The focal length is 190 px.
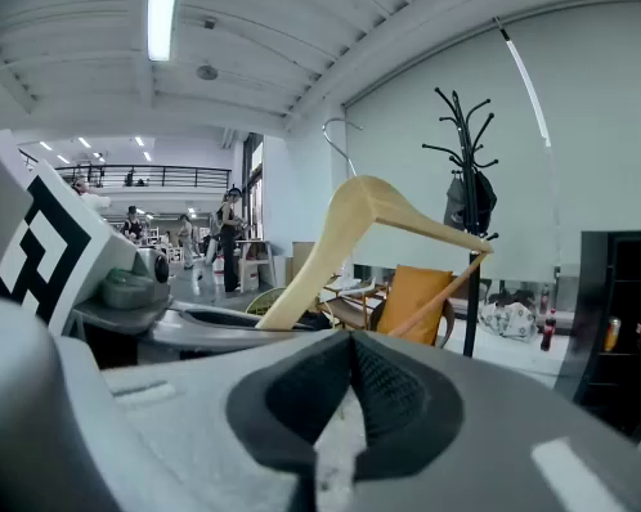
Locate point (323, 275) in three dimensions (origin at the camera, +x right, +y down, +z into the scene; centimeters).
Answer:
(0.2, 1.4, 14.0)

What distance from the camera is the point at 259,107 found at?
7.894 ft

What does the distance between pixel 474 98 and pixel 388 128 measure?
79.7cm

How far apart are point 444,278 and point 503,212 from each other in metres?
0.553

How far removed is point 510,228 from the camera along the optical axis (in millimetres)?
819

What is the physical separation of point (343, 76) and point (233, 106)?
5.660ft

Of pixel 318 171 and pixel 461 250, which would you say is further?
pixel 318 171

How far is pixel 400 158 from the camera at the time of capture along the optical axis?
1.423 m

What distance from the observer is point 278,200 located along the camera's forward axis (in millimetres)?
3174

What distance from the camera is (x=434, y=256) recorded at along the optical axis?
4.211 ft

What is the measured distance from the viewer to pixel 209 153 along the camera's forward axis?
617.5 cm

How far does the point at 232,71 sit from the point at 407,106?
2046 mm

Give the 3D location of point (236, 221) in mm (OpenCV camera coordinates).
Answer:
(-1312, -504, 2926)

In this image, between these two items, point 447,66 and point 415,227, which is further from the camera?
point 447,66

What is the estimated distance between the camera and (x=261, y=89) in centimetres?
201.9

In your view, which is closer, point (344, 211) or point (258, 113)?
point (344, 211)

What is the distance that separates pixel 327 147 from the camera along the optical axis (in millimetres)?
1927
